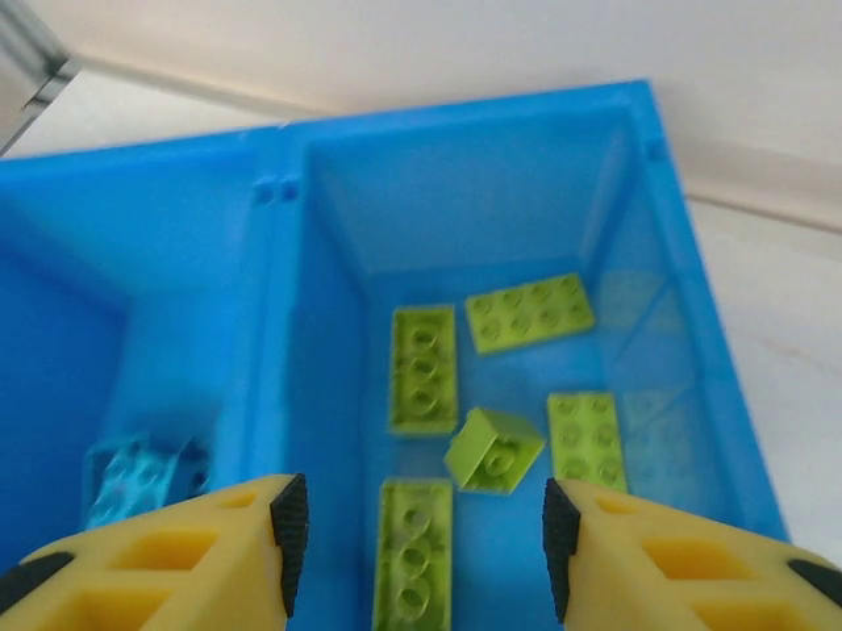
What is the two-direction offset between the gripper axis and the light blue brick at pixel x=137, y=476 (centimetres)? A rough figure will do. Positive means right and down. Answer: -13, 10
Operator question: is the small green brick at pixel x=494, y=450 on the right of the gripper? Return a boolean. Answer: true
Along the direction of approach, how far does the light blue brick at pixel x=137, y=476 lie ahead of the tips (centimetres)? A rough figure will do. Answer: 10
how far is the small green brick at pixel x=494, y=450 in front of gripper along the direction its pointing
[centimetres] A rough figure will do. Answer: 11
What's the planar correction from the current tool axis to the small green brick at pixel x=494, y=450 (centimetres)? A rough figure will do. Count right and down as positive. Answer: 3, 9
